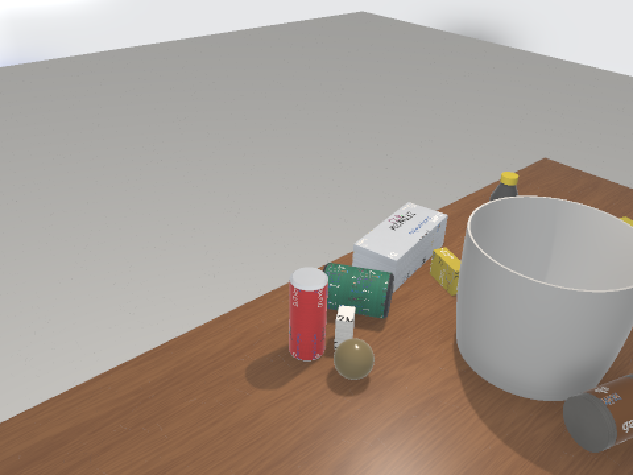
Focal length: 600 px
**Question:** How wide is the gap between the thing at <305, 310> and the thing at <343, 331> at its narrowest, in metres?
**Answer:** 0.014 meters

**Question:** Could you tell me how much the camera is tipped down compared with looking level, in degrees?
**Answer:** 31 degrees

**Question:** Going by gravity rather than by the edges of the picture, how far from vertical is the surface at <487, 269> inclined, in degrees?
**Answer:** 0 degrees

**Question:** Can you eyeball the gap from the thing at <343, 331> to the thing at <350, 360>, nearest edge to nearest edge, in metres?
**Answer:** 0.019 meters

